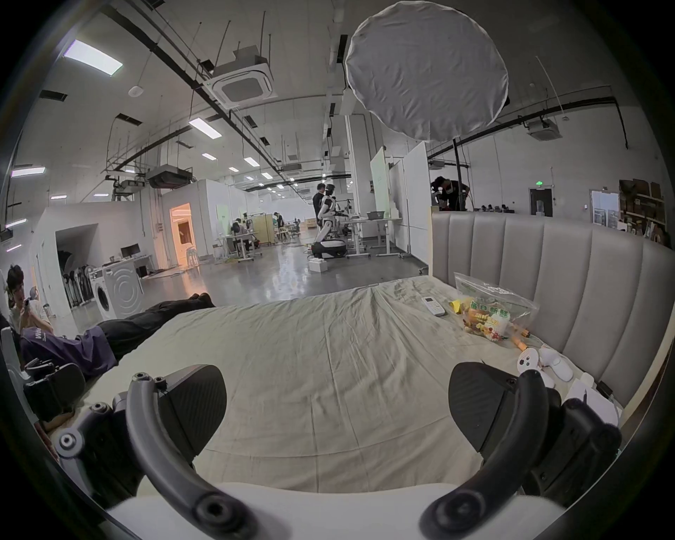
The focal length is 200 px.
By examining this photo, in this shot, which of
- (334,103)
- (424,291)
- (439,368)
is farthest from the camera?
(334,103)

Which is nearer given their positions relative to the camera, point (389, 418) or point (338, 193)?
point (389, 418)

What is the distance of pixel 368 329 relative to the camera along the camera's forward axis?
2.102 ft

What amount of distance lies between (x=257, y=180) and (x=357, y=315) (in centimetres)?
795.2

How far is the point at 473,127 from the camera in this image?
2.322ft

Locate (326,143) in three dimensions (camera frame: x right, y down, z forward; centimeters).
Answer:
(-42.0, -482.0, 659.1)

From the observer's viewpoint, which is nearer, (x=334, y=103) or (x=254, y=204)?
(x=334, y=103)

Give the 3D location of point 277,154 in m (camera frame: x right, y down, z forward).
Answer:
(-2.449, -4.733, 7.051)

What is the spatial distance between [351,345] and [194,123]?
497.8cm

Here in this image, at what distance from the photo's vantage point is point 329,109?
187.02 inches

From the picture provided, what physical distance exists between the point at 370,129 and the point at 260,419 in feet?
22.562

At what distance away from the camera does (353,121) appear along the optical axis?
16.587 feet

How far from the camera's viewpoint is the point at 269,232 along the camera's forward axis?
6888 mm

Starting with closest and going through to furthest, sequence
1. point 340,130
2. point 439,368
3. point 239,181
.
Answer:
point 439,368 < point 340,130 < point 239,181

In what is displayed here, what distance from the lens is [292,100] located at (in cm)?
465.5

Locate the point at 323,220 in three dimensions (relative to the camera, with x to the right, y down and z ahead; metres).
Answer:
(-0.294, -1.028, 4.033)

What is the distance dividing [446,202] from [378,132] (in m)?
3.430

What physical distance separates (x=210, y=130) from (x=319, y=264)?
13.404ft

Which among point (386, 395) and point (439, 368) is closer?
point (386, 395)

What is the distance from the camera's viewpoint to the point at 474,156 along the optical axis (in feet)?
20.197

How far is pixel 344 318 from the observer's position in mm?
739

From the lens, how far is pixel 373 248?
4.729 meters

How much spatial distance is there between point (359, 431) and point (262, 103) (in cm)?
733.8
